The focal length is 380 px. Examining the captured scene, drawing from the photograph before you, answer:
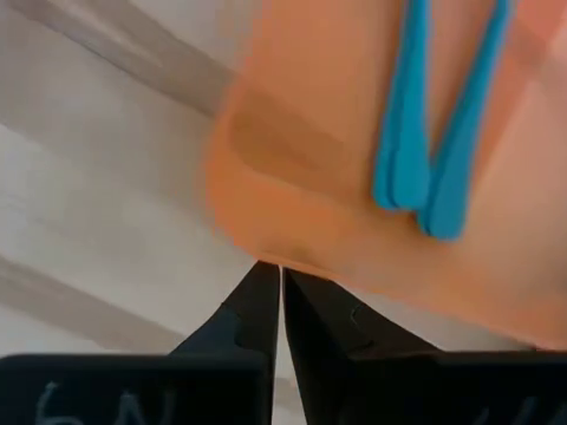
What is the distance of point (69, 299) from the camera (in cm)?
14.5

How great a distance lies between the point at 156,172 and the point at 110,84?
0.113 feet

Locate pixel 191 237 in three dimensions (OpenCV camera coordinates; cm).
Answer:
(-3.6, 1.0, 15.0)

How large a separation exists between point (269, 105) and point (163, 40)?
4.3cm

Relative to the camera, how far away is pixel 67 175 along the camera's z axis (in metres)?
0.13

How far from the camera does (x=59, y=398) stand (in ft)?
0.11

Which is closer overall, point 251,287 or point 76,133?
point 251,287

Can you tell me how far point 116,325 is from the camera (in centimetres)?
15.2

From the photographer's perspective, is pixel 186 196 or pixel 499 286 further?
pixel 499 286

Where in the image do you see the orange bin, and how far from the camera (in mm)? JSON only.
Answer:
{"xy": [336, 178], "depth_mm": 156}

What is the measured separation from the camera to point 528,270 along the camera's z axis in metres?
0.19

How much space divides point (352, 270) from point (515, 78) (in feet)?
0.34

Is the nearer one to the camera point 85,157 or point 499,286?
point 85,157

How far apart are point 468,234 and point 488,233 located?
0.01m

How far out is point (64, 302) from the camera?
14.5cm

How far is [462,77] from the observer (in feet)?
0.51

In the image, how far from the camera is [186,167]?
0.464 feet

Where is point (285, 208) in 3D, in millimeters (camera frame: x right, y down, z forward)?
(0, -2, 155)
